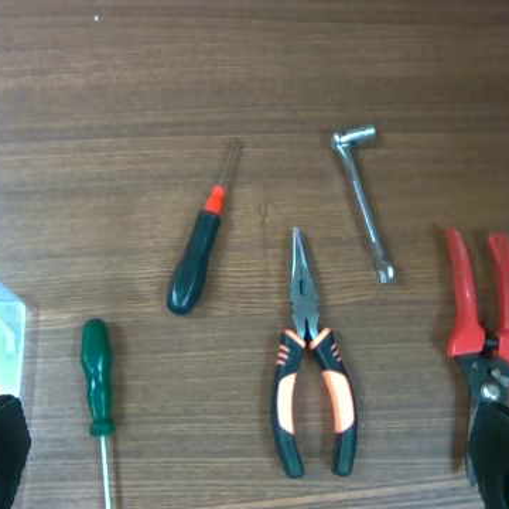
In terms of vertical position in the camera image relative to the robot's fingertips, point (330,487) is further down.
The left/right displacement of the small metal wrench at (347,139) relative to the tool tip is 7.7 centimetres to the right.
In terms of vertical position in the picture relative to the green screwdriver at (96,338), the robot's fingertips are further down.
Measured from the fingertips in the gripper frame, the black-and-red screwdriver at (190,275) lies 4.0 centimetres to the left, 7.2 centimetres down and 20.5 centimetres forward.
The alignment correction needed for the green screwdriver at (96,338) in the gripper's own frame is 9.8 centimetres to the left and 10.1 centimetres down.
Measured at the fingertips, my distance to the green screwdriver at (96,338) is 22.3 centimetres.
